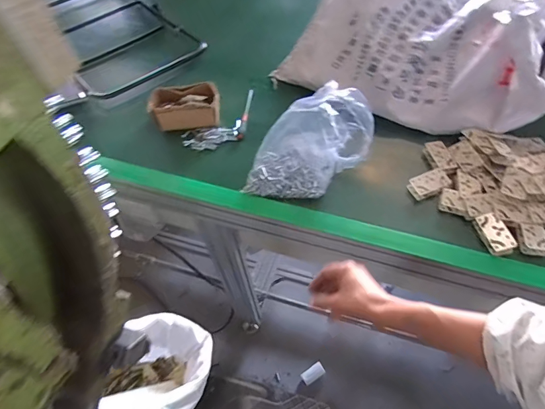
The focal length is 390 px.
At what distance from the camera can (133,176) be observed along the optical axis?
2.660ft

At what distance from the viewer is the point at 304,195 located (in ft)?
2.502

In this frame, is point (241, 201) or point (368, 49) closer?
point (241, 201)

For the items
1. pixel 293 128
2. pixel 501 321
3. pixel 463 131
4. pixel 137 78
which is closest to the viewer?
pixel 501 321

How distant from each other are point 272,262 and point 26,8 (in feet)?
4.364

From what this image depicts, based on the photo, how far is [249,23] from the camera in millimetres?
1155

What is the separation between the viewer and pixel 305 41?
1.003 meters

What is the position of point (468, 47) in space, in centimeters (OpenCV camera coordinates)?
(47.4, -38.0, 90.2)

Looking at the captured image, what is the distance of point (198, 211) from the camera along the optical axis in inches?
33.20

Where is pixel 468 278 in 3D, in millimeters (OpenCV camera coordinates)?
(361, 136, 685)

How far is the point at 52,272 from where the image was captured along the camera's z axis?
24.2 centimetres

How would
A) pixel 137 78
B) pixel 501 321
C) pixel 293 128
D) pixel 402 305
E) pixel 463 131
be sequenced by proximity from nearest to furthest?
pixel 501 321, pixel 402 305, pixel 293 128, pixel 463 131, pixel 137 78

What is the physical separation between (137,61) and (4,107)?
1.011 m

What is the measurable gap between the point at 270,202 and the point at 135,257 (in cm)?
91.9

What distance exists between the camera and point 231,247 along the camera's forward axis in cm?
94.8

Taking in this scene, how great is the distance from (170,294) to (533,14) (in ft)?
4.769

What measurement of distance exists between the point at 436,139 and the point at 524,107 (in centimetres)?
19.1

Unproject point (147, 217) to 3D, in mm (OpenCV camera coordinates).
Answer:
(-323, 34, 1038)

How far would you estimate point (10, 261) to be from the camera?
8.59 inches

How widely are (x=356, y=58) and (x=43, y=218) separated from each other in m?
0.818

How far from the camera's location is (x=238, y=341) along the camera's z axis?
4.606 feet

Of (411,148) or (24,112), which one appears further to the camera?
(411,148)

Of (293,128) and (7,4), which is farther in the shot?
(293,128)
